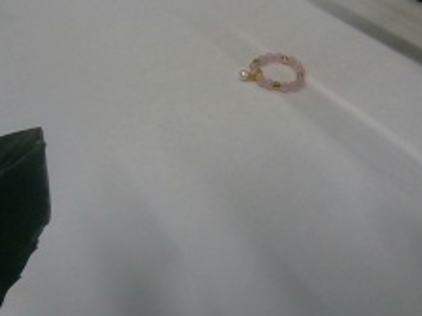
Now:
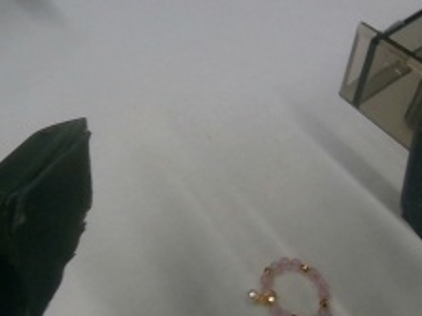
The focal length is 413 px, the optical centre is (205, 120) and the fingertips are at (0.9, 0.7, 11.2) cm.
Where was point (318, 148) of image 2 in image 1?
out of view
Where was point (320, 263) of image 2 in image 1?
[297, 56]
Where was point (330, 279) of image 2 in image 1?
[304, 64]
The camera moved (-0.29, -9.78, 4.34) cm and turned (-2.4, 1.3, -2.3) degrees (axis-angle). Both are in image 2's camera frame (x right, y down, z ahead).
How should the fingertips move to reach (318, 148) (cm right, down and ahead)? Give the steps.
In image 1: out of view, so can't triangulate
Estimated depth ≈ 20.7 cm
Right of the camera = (x - centre x) * depth / focal length = (318 - 205) * 20.7 / 413 = 5.7 cm
Down from the camera = (y - centre y) * depth / focal length = (148 - 120) * 20.7 / 413 = 1.4 cm
From the fingertips = (right, down, depth) - fingertips = (5.7, 1.4, 20.7) - (0.9, 0.7, 11.2) = (4.8, 0.7, 9.5) cm
Is that point where the fingertips would close? no
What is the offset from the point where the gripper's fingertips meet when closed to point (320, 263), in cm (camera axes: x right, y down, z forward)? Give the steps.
In image 1: (297, 56)
Lens distortion: small
Without the rotation = (297, 56) rotated by (2.4, -1.3, 2.3) degrees = (291, 42)
Disparity in y = 42 - 263 = -221 px
Pixels from centre = 42 - 120 = -78 px
Depth = (focal length * move down - pixels from centre * move ahead) / disparity = (413 * (-9.78) - (-78) * 4.34) / (-221) = (-4039.14 - (-338.52)) / (-221) = -3700.62 / (-221) = 16.7 cm
Right of the camera = (x - centre x) * depth / focal length = (320 - 205) * 16.7 / 413 = 4.7 cm
Down from the camera = (y - centre y) * depth / focal length = (263 - 120) * 16.7 / 413 = 5.8 cm
From the fingertips = (right, down, depth) - fingertips = (4.7, 5.8, 16.7) - (0.9, 0.7, 11.2) = (3.8, 5.1, 5.5) cm
Is that point where the fingertips would close? no
